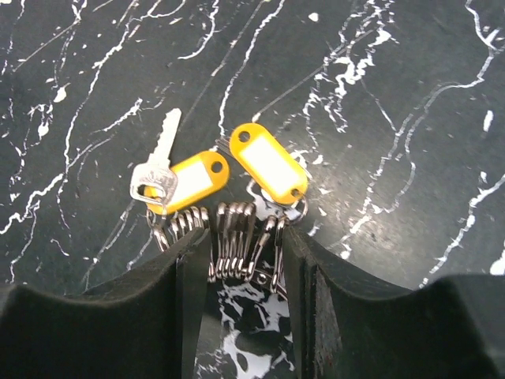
### Were the silver key seen at <153, 174> swapped with the yellow-tagged key seen at <255, 148>, would the silver key seen at <153, 174> move toward the left side of the frame?
No

### A lid slides in horizontally and hides the yellow-tagged key seen at <255, 148> only after hiding the silver key seen at <153, 174>. From which side of the image does it enter: right or left?
Left

